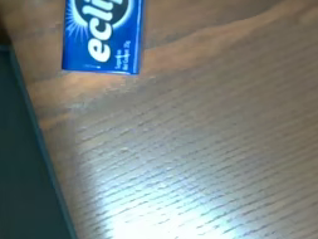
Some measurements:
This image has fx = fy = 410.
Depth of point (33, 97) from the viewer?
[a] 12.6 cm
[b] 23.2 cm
b
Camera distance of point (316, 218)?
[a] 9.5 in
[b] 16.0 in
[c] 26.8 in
a
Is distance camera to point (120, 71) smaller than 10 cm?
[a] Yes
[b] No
b
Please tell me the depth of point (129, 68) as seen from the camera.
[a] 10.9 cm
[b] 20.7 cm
b
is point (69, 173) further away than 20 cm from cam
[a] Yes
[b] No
a
